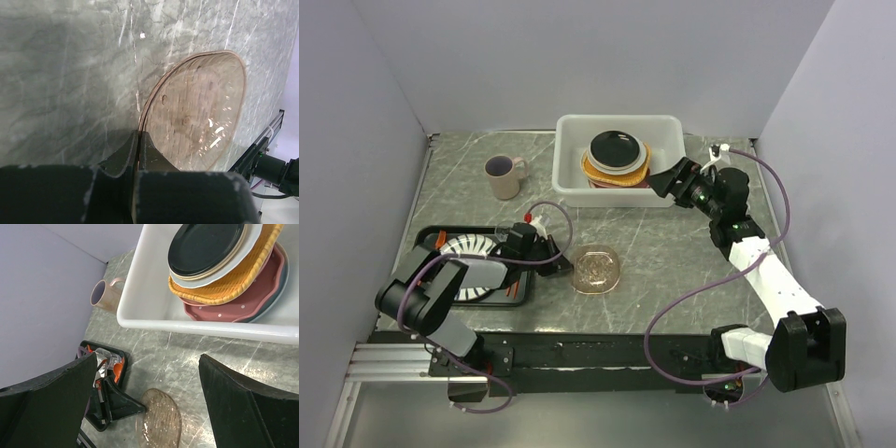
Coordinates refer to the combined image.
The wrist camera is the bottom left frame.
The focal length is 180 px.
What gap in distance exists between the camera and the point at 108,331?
68.9 cm

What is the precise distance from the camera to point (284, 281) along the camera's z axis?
29.6cm

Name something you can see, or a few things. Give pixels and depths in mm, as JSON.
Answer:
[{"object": "dark plate", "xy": [205, 245], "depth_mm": 330}]

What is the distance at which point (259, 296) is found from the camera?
310 mm

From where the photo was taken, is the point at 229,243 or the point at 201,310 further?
the point at 201,310

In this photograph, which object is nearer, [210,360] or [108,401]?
[210,360]

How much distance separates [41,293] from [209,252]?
2.258ft

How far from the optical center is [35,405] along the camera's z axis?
74 millimetres

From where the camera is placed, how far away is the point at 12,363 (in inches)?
26.79

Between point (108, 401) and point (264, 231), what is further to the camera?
point (108, 401)

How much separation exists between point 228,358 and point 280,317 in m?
0.109

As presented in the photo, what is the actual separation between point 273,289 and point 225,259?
91mm

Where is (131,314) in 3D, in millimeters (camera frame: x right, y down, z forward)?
(-51, -49, 433)

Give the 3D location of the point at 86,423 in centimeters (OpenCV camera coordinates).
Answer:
(-22.5, 30.0, 61.6)

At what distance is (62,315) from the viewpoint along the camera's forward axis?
0.791 metres

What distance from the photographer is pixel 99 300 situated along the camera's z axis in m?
0.541

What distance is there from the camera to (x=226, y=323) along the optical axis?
0.763ft

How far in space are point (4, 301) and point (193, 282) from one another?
2.276 feet
